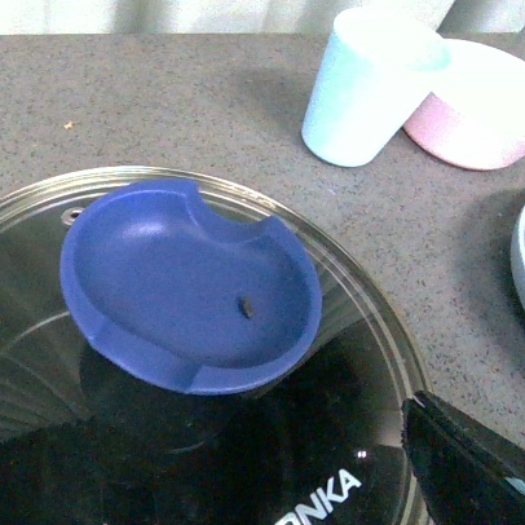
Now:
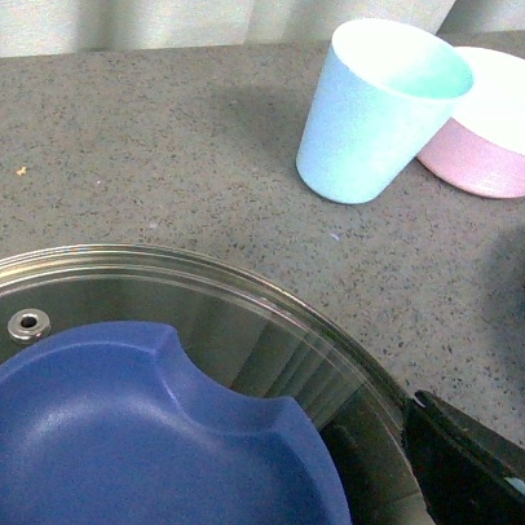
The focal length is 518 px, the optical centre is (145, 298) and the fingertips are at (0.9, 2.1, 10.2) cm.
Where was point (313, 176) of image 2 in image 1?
[315, 142]
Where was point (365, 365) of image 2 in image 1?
[346, 263]
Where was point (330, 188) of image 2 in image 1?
[328, 151]
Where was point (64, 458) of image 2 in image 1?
[137, 256]
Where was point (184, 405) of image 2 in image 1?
[207, 229]
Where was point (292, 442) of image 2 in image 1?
[279, 240]
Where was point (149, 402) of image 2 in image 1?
[185, 226]
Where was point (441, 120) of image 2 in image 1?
[422, 93]
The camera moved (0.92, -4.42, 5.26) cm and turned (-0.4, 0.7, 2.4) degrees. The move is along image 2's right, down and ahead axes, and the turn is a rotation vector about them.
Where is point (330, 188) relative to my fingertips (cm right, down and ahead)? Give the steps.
In image 1: (328, 151)
Lens distortion: small
With the camera's turn undone = (328, 151) rotated by (0.4, -0.7, -2.4) degrees = (315, 140)
Parallax in y = 140 − 188 = -48 px
Pixels from centre = 140 − 298 = -158 px
Depth = (focal length × move down − pixels from centre × move ahead) ÷ parallax = (518 × (-4.42) − (-158) × 5.26) ÷ (-48) = (-2289.56 − (-831.08)) ÷ (-48) = -1458.48 ÷ (-48) = 30.4 cm
Right of the camera = (x − centre x) × depth ÷ focal length = (330 − 145) × 30.4 ÷ 518 = 10.9 cm
Down from the camera = (y − centre y) × depth ÷ focal length = (188 − 298) × 30.4 ÷ 518 = -6.5 cm
From the fingertips = (right, down, depth) − fingertips = (10.9, -6.5, 30.4) − (0.9, 2.1, 10.2) = (10.0, -8.6, 20.2) cm
If I closed now, would that point be between the fingertips? no
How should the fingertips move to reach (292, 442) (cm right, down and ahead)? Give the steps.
In image 1: (279, 240)
Lens distortion: small
With the camera's turn undone = (279, 240) rotated by (0.4, -0.7, -2.4) degrees = (270, 231)
Parallax in y = 231 − 442 = -211 px
Pixels from centre = 231 − 298 = -67 px
Depth = (focal length × move down − pixels from centre × move ahead) ÷ parallax = (518 × (-4.42) − (-67) × 5.26) ÷ (-211) = (-2289.56 − (-352.42)) ÷ (-211) = -1937.14 ÷ (-211) = 9.2 cm
Right of the camera = (x − centre x) × depth ÷ focal length = (292 − 145) × 9.2 ÷ 518 = 2.6 cm
Down from the camera = (y − centre y) × depth ÷ focal length = (442 − 298) × 9.2 ÷ 518 = 2.6 cm
From the fingertips = (right, down, depth) − fingertips = (2.6, 2.6, 9.2) − (0.9, 2.1, 10.2) = (1.7, 0.5, -1.0) cm
If I closed now, would that point be between the fingertips? yes
